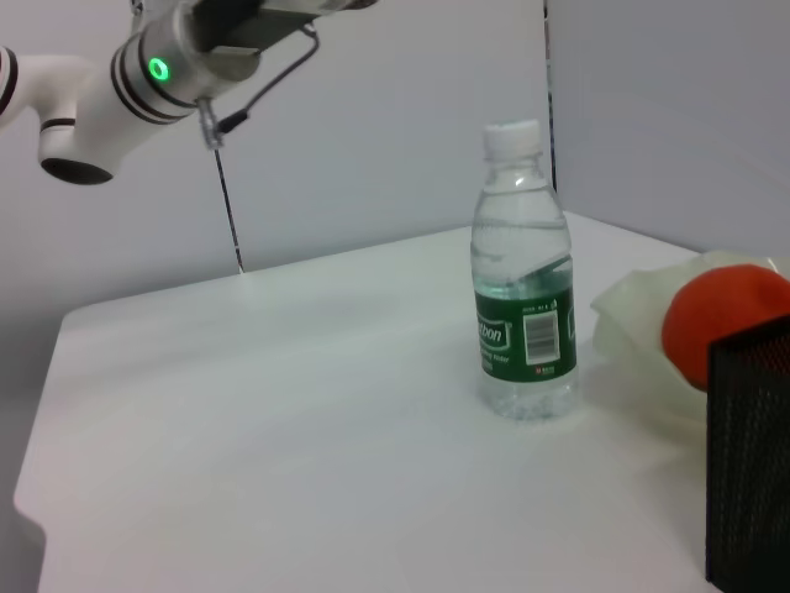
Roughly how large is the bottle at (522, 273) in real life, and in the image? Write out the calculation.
True size: about 17.9 cm
Edges: (515, 123), (529, 419)
Apparent size = sqrt((529 - 515)^2 + (419 - 123)^2) = 296 px
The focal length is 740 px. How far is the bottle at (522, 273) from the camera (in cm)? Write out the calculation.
Depth = focal length * true size / apparent size = 740 * 17.9 / 296 = 44.7 cm
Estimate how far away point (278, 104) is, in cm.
82.5
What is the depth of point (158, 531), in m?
0.402
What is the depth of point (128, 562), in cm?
38.0
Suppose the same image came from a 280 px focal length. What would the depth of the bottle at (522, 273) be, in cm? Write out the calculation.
Depth = focal length * true size / apparent size = 280 * 17.9 / 296 = 16.9 cm
